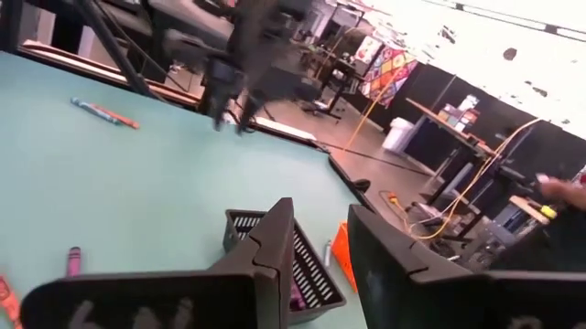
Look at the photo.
> The gripper needs to line up with the purple crayon at pixel (74, 256); what side-to-side move does that take?
Options: left 0.224 m | right 0.224 m
left 0.224 m
> Does the end effector need a leftward or rightward shift to align with the orange bin at pixel (341, 248)?
Options: right | left
right
> how far is the orange bin at pixel (341, 248) in front of gripper along the direction its pointing
Options: 0.316 m | 0.467 m | 0.692 m
0.316 m
> What is the fingertip distance to the black bin at pixel (322, 296)?
Options: 0.067 m | 0.292 m | 0.140 m | 0.611 m
0.292 m
> How much approach distance remains between the fingertips and the purple crayon at pixel (74, 256)?
Options: 0.095 m | 0.136 m
0.136 m
> Compute the up-down displacement of the purple crayon at pixel (74, 256) from the gripper's pointing axis in the end effector's frame.
Options: up 0.124 m | down 0.124 m
down 0.124 m
